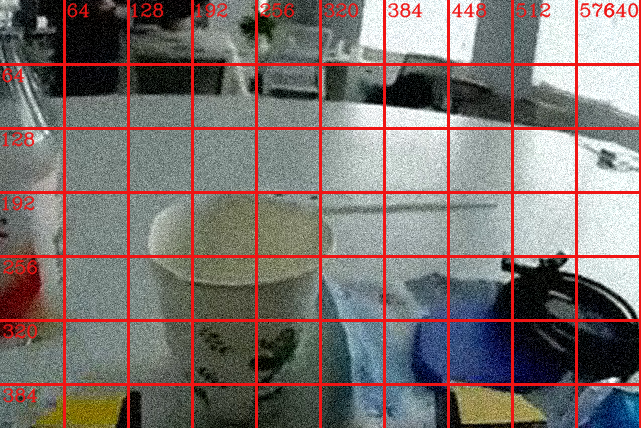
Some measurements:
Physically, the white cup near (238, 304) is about 8.7 cm in length.
